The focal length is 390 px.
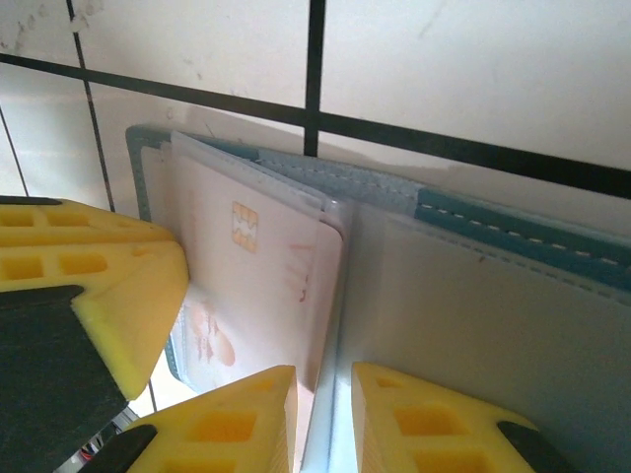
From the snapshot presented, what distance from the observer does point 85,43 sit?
12.7cm

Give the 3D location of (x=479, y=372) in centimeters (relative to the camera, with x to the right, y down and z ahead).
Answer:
(3.2, 2.6, 7.5)

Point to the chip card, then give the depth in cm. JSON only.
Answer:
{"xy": [261, 266], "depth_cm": 9.9}

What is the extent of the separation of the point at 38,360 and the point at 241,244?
50 mm

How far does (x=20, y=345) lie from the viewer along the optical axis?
0.075 metres

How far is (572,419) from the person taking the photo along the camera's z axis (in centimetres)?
6.7

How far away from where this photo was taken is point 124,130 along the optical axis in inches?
5.14

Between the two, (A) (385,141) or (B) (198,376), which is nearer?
(A) (385,141)

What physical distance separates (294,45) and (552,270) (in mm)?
64

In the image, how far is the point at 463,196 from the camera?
0.225ft

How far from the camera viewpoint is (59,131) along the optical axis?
0.534ft

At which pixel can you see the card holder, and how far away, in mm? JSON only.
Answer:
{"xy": [532, 241], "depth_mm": 63}

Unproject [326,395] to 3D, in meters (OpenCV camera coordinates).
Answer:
(0.003, 0.041, 0.103)

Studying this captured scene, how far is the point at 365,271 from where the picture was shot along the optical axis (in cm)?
8.5

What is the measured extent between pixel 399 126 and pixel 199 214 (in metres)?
0.066

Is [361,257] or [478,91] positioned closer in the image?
[478,91]

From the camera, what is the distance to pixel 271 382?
0.079 metres

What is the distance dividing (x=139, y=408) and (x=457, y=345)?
0.718 ft

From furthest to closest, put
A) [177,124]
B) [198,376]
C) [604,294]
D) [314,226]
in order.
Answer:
1. [198,376]
2. [177,124]
3. [314,226]
4. [604,294]
